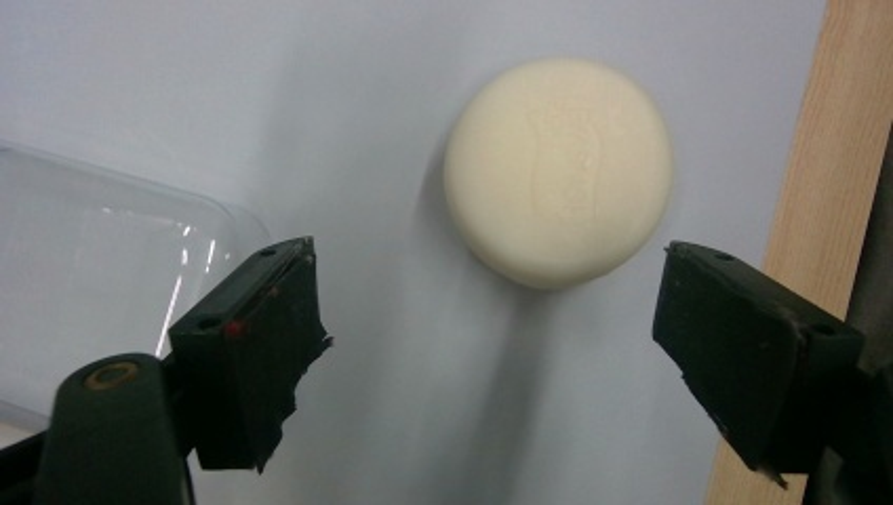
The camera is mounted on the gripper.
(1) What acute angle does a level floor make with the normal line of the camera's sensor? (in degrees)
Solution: 84
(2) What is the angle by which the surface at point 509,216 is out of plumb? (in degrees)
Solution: 84
